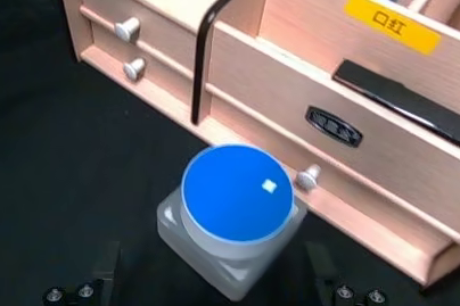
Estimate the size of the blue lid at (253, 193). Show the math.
Real span ≈ 5.2 cm
Edge pixels: (182, 193), (293, 193)
Span in the image = 293 - 182 = 111 px
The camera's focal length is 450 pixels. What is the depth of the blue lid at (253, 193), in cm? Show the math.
Depth = focal length · real span / span in the image = 450 · 5.2 / 111 = 21.1 cm
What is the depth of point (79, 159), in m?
0.281
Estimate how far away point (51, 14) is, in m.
0.368
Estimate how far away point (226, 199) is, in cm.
20.9
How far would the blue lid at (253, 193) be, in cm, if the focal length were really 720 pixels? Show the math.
Depth = focal length · real span / span in the image = 720 · 5.2 / 111 = 33.7 cm
